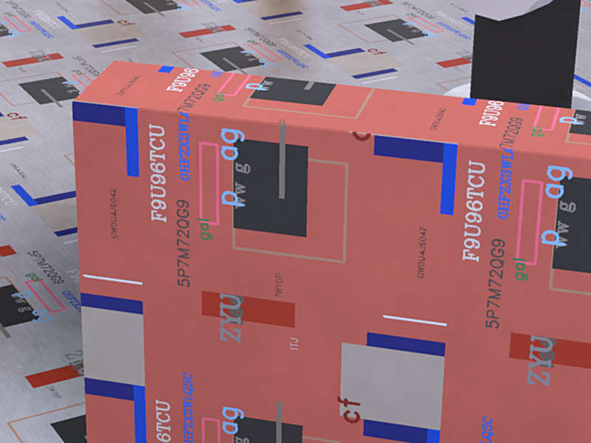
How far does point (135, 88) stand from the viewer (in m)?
0.82

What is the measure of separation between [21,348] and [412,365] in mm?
284

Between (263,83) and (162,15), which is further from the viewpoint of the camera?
(162,15)

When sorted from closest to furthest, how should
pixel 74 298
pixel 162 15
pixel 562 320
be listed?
pixel 562 320
pixel 74 298
pixel 162 15

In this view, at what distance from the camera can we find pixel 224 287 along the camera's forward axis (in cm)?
83.3

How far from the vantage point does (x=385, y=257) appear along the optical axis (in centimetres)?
80.4

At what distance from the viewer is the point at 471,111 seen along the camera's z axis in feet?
2.64

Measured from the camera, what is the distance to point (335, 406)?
0.85 m

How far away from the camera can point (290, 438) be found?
86.1 centimetres

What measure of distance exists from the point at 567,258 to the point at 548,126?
62 millimetres

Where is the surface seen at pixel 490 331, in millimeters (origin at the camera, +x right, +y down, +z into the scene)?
(92, 52, 807)

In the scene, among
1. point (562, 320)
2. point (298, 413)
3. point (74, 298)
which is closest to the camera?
point (562, 320)

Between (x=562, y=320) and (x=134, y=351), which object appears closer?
(x=562, y=320)

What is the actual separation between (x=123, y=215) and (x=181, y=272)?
3.9 cm

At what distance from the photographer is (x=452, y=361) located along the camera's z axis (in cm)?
81.8

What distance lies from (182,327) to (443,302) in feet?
0.44

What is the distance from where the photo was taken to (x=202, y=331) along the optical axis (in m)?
0.85

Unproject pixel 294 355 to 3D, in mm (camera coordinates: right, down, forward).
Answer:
(-1, 65, 839)

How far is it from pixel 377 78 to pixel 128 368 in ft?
1.96

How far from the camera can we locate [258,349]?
2.766ft

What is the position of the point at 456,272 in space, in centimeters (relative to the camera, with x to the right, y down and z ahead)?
(7.5, 2.4, 79.8)

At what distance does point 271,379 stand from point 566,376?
14.5cm
